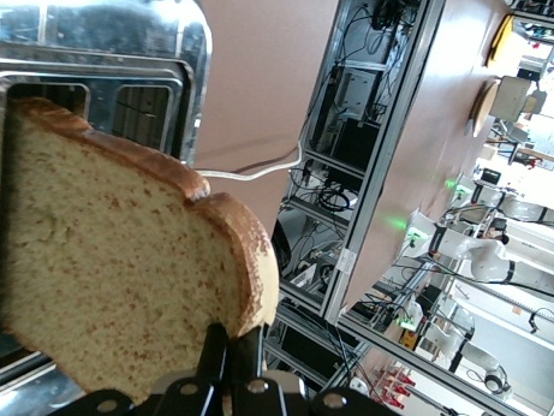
- whether the bread at (118, 262) is farther from the viewer than point (469, 93)
Answer yes or no.
= no
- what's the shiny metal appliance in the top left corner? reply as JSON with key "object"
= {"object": "toaster"}
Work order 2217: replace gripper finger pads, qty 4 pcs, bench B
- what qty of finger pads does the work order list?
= The work order lists 4 pcs of gripper finger pads.
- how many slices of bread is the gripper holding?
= one
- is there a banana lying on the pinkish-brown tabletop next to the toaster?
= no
